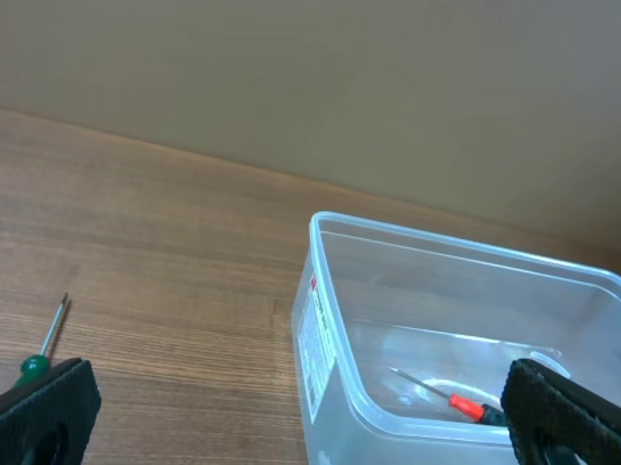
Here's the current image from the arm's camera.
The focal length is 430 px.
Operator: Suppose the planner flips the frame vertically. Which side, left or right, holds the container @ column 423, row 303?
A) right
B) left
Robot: A
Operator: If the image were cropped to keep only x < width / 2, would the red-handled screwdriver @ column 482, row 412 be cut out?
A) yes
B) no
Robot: A
